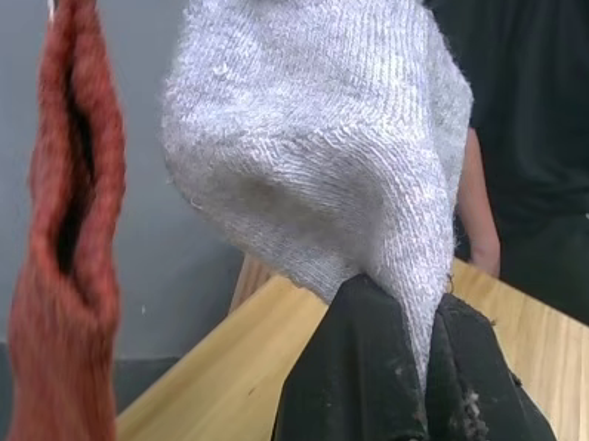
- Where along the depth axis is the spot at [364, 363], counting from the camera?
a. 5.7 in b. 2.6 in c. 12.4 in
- b. 2.6 in
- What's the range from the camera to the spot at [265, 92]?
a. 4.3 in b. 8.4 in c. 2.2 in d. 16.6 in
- a. 4.3 in
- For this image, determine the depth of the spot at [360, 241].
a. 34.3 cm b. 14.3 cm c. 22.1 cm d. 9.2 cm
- d. 9.2 cm
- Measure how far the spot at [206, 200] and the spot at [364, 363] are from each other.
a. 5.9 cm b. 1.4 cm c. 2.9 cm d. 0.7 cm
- a. 5.9 cm
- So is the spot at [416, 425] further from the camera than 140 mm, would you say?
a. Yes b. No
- b. No
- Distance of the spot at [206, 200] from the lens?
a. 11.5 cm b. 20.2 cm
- a. 11.5 cm
